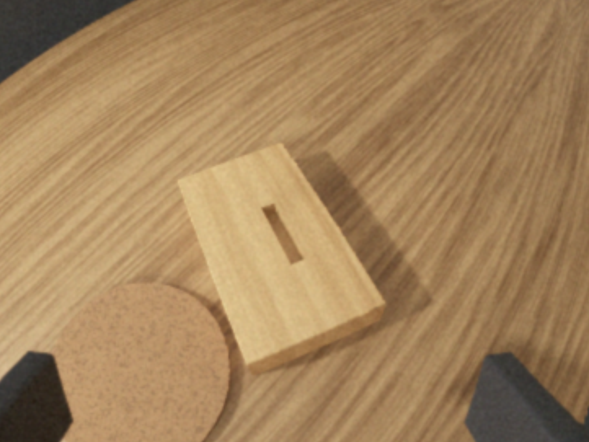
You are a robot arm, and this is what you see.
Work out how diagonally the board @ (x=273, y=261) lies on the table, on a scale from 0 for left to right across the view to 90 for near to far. ~66°
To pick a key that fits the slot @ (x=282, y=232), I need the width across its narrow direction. ~0.3 inches
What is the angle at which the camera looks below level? ~53°
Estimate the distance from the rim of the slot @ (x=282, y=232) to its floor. ~0.3 inches
